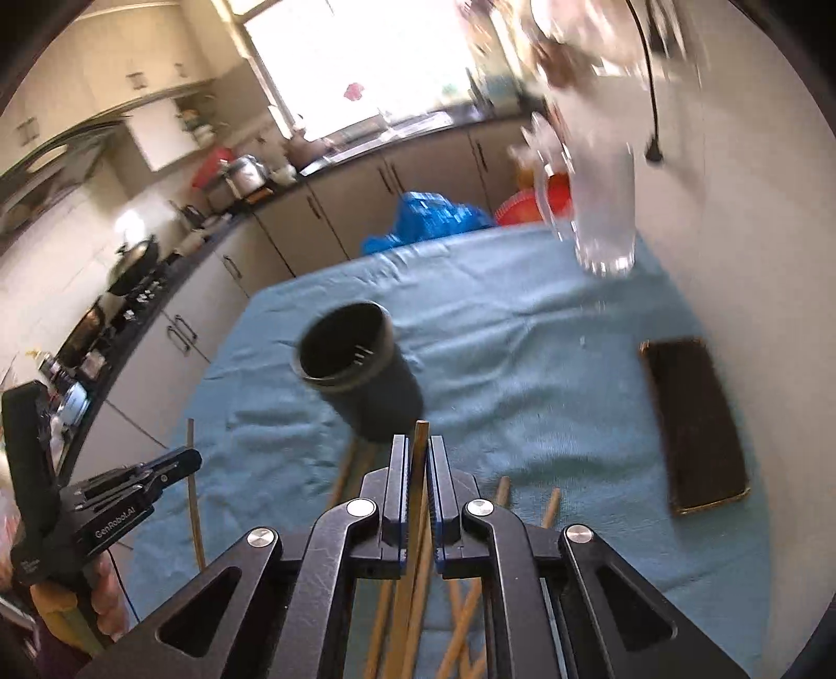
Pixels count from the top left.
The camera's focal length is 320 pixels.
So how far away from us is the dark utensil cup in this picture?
About 9.4 in
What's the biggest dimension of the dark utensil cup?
About 4.7 in
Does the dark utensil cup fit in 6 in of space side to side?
Yes
